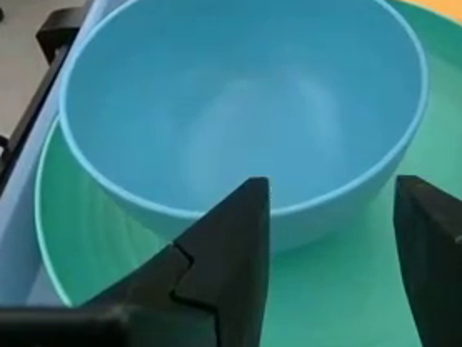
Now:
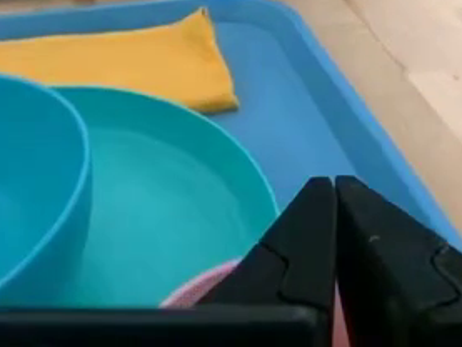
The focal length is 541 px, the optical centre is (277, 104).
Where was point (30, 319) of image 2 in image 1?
on the gripper
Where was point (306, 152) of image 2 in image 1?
out of view
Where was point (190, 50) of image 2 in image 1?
out of view
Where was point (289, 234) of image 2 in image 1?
on the gripper
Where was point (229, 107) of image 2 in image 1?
out of view
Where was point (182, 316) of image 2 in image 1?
on the gripper
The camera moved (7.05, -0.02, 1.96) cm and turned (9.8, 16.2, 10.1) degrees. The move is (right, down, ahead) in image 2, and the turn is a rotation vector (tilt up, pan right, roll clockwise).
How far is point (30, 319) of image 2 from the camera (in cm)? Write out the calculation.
Same point in image 1: it moves with the camera, so can't triangulate
Depth ≈ 3.5 cm
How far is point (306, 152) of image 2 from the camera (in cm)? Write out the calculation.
Same point in image 1: out of view, so can't triangulate
Depth ≈ 34.0 cm
